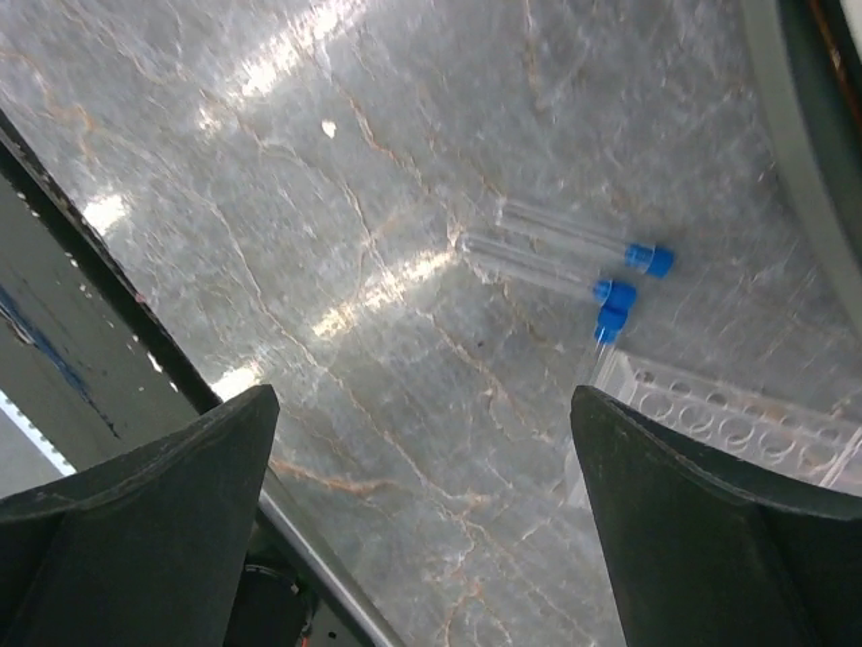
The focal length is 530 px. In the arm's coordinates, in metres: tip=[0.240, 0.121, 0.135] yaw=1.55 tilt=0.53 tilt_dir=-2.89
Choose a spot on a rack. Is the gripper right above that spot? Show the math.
Rack: pixel (727, 419)
Going straight down, the gripper lands at: (461, 278)
Error right in the picture ~ 0.139 m
Error up in the picture ~ -0.069 m
Picture right, in the arm's axes = (cos(yaw), sin(yaw)) = (cos(1.55), sin(1.55)) = (0.021, 1.000)
Picture up, in the arm's axes = (-sin(yaw), cos(yaw)) = (-1.000, 0.021)
Move = error right * picture right + error up * picture up = 0.139 * (0.021, 1.000) + (-0.069) * (-1.000, 0.021) = (0.072, 0.138) m
Target = tip + move = (0.240, 0.121) + (0.072, 0.138) = (0.312, 0.259) m
Length of the move = sqrt(0.072**2 + 0.138**2) = 0.156 m
Lined up (within 0.02 m)? 0.156 >= 0.02, so no
